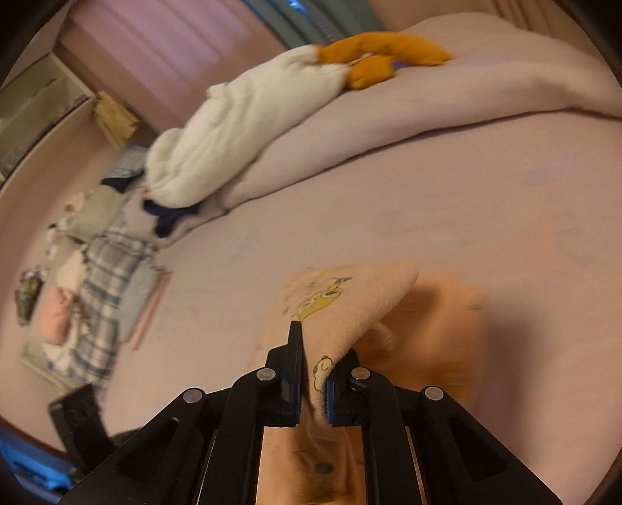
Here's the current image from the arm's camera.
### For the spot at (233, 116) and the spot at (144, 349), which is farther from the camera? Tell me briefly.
The spot at (144, 349) is the farther one.

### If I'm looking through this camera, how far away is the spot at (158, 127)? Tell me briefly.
88.4 cm from the camera.

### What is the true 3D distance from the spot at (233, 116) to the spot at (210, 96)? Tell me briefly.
Estimated: 10.8 cm.

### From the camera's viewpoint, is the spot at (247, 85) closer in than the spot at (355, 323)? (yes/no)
No.

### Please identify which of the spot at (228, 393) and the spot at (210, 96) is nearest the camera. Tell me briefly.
It's the spot at (228, 393).

